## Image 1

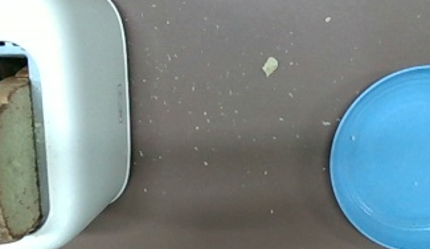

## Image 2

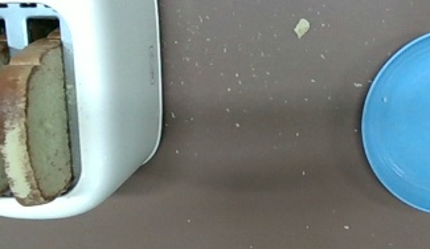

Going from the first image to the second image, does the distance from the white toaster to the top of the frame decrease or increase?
decrease
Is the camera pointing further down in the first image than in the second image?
no
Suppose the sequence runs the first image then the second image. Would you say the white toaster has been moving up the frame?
yes
